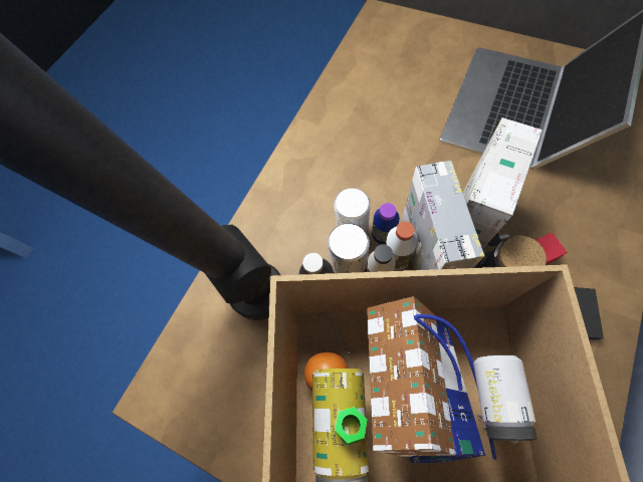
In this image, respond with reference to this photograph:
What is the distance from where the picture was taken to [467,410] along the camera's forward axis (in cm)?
51.7

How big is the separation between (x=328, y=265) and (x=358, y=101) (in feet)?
1.636

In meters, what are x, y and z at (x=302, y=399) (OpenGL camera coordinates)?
(-0.033, -0.280, -0.656)

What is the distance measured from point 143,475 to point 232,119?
175.8cm

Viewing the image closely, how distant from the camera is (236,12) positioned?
8.126ft

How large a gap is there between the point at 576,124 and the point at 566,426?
1.843 feet

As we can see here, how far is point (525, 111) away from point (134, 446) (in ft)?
5.868

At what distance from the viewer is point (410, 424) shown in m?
0.430

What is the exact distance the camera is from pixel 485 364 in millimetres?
478

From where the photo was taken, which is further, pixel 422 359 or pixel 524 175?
pixel 524 175

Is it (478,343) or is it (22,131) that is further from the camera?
(478,343)

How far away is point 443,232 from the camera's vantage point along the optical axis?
542mm

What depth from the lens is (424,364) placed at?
46.2cm

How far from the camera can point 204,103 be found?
2.184 meters

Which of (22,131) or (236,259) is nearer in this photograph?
(22,131)

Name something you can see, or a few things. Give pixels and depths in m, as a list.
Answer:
- nut [355,416]: 0.489 m
- bottle [384,222]: 0.685 m
- jar [504,398]: 0.452 m

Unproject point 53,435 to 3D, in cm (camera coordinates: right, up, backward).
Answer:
(-111.4, -80.9, -153.9)

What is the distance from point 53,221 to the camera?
1.949 meters
